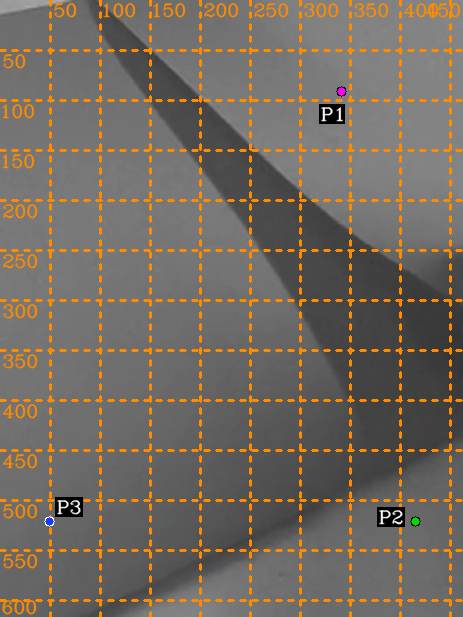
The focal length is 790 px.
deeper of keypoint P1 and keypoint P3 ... Keypoint P1.
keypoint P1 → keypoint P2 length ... 7 cm.
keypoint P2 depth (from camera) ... 9 cm.
